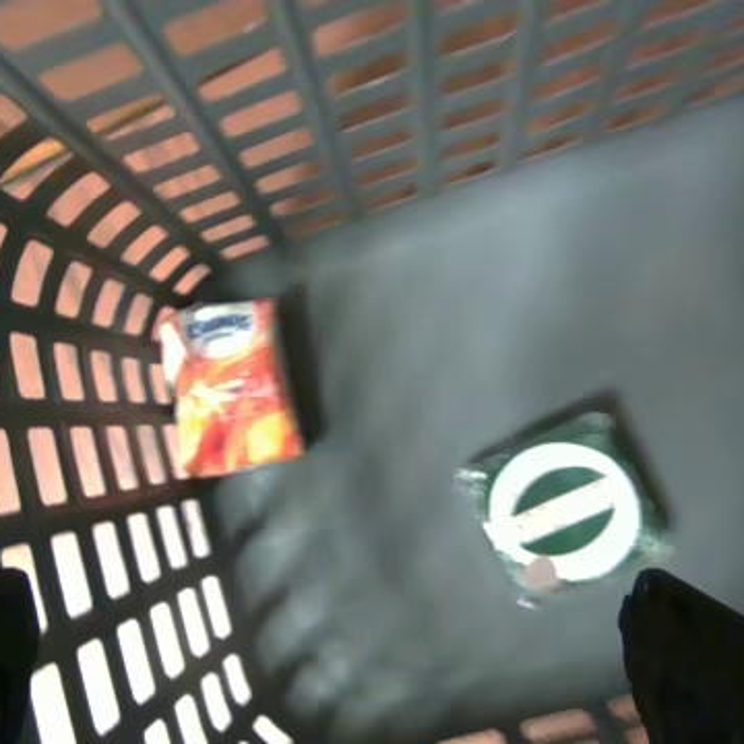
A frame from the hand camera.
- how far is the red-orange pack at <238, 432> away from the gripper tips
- 203 mm.
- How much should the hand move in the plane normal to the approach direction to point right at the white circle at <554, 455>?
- Right 98 mm, down 83 mm.
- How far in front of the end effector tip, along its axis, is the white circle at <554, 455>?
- 167 mm.
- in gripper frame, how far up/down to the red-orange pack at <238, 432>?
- Down 81 mm.
